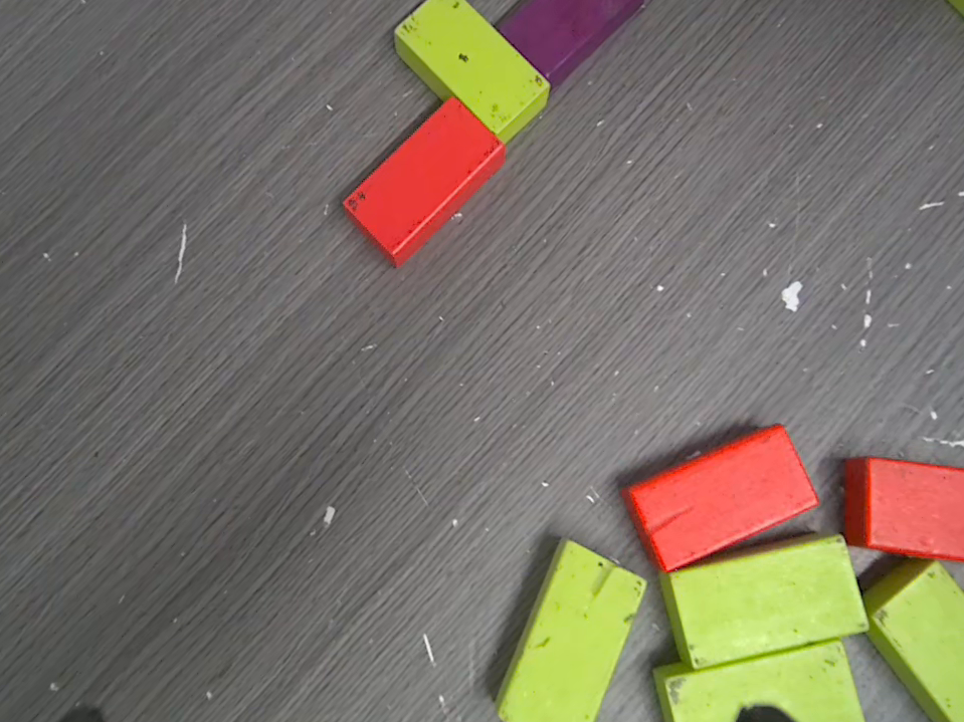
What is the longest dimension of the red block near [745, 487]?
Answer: Approximately 5.8cm.
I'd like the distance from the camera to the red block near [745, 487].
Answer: The red block near [745, 487] sits about 22.9cm away.
